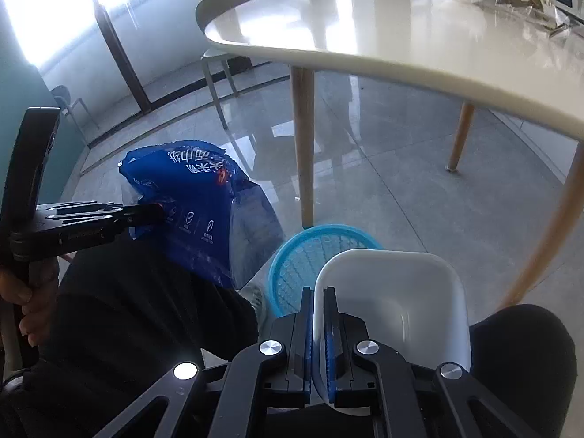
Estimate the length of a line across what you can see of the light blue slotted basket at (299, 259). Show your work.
Physical size ≈ 24.5 cm
Edge pixels: (268, 295), (355, 228)
Size in the image = √((355 - 268)² + (295 - 228)²) = 110 px
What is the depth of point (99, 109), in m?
2.146
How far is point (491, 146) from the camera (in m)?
1.053
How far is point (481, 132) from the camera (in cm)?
111.4
